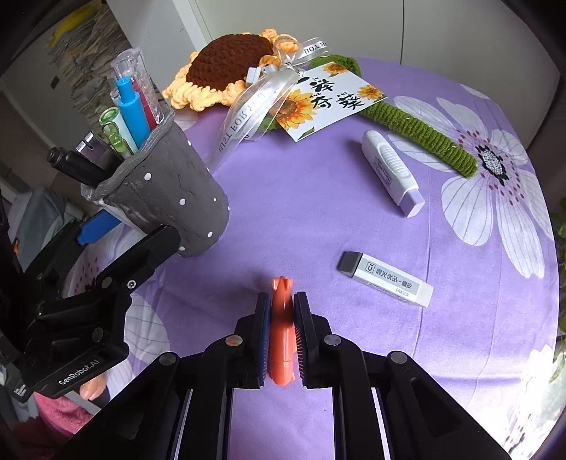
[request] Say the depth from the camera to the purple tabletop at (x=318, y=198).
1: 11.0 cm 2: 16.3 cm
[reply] 2: 16.3 cm
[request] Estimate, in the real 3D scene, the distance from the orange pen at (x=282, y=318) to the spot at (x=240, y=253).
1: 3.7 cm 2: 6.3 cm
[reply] 2: 6.3 cm
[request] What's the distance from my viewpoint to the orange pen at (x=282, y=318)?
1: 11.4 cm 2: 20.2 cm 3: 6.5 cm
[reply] 1: 11.4 cm
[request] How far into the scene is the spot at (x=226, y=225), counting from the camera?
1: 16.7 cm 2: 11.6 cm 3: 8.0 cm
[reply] 1: 16.7 cm
